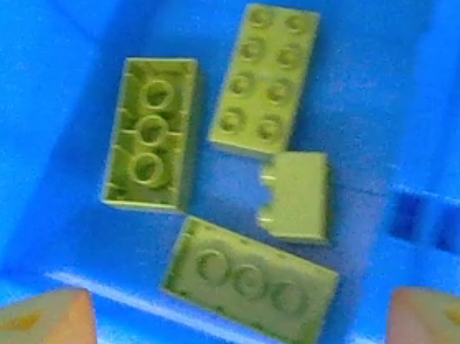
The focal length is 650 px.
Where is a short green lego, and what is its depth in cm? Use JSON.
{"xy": [155, 120], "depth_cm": 27.3}
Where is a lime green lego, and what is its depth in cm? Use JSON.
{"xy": [230, 274], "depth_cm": 25.5}
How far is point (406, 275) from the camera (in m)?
0.147
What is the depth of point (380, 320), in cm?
14.5
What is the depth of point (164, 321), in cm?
23.5
